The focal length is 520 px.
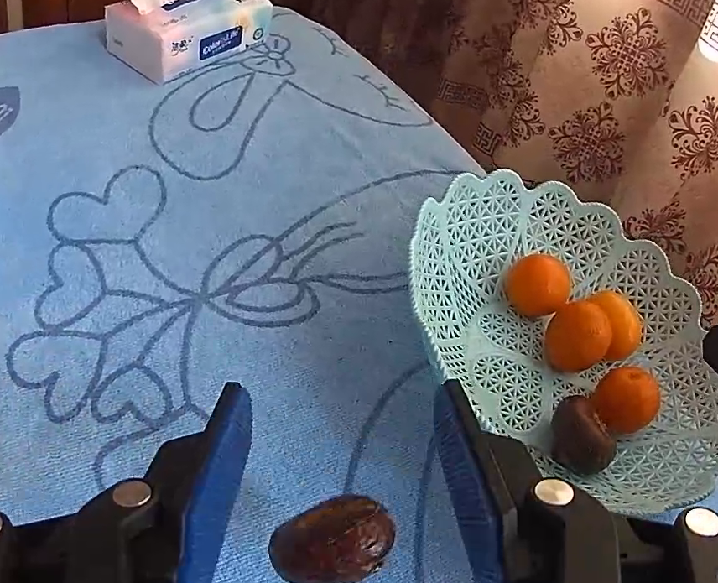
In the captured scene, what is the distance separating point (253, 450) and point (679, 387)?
9.83 inches

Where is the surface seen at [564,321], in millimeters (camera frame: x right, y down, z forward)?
(113, 17, 267)

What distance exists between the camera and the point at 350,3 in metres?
0.950

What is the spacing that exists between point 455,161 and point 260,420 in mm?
262

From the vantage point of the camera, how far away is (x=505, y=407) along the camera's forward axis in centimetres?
25.5

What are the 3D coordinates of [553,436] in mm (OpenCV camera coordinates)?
(96, 73, 237)

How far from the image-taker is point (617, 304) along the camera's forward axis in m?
0.284

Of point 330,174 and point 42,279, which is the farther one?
point 330,174

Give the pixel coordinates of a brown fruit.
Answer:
(331,540)

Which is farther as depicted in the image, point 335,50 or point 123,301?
point 335,50

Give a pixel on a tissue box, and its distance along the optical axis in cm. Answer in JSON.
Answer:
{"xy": [189, 41], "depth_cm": 36.5}

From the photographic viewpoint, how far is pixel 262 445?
8.58 inches

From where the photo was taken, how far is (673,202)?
0.566 meters

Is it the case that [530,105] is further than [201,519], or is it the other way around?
[530,105]

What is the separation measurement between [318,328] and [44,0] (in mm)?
1322

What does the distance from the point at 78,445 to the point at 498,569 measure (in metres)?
0.191

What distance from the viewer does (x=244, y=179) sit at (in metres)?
0.321

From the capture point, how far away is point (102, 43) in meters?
0.393

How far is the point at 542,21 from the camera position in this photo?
25.81 inches
